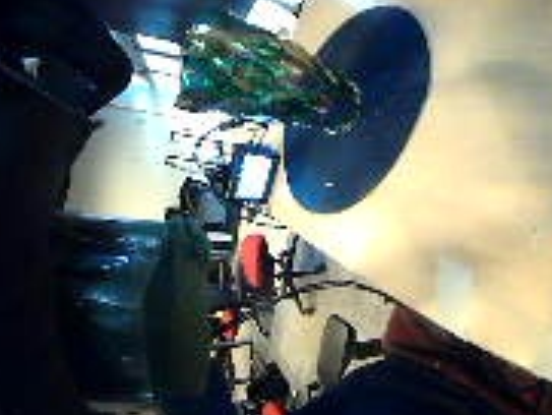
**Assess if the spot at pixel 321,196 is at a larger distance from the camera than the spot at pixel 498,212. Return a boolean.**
True

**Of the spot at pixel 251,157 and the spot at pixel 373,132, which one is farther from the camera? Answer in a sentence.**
The more distant is the spot at pixel 251,157.

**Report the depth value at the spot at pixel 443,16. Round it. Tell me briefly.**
0.17 meters, roughly.

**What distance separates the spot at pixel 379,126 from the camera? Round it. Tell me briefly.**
Roughly 0.26 meters from the viewpoint.

